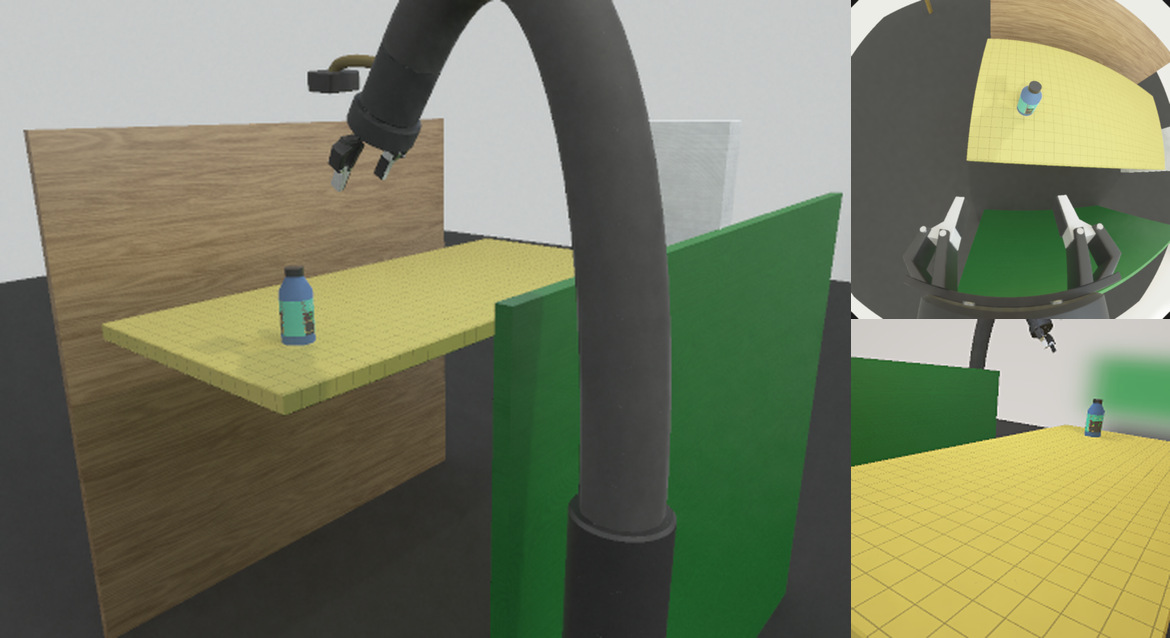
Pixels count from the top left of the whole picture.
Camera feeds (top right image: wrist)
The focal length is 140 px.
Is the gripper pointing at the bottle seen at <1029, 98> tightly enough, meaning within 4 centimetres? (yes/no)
no
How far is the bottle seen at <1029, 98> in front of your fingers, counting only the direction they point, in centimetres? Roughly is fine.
26
